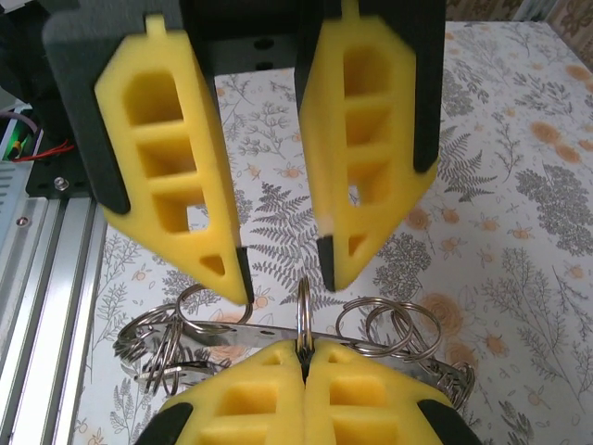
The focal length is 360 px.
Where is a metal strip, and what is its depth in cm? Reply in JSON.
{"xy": [40, 400], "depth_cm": 27.3}
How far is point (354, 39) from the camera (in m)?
0.075
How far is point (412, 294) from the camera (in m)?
0.345
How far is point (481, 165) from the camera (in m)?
0.443
